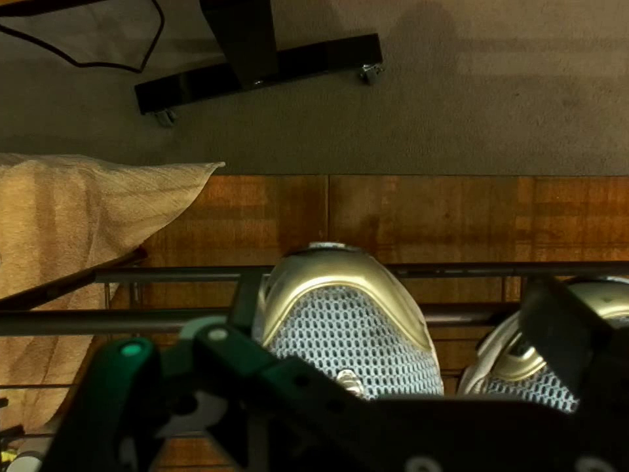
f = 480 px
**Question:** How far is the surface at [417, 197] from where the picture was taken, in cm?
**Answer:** 56.0 cm

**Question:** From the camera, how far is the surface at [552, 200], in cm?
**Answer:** 55.6 cm

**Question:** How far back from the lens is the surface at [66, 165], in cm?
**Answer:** 53.9 cm

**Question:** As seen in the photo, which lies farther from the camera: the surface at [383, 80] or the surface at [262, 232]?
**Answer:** the surface at [383, 80]

